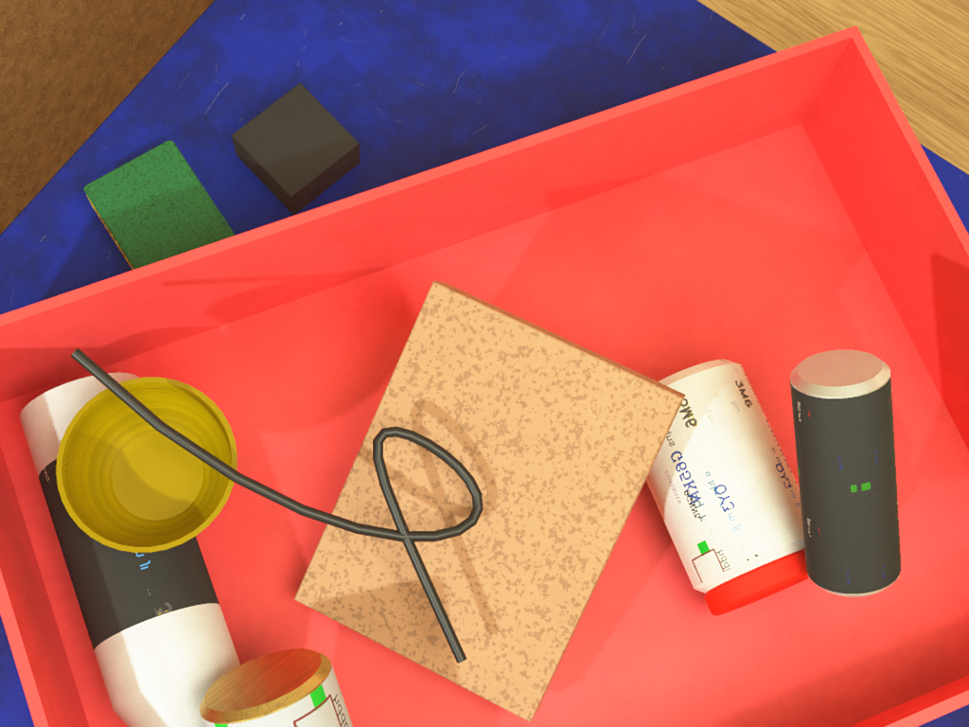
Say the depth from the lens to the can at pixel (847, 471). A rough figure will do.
764 millimeters
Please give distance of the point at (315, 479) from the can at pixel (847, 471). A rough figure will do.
336 millimeters
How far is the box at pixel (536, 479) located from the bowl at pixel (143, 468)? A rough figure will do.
228 millimeters
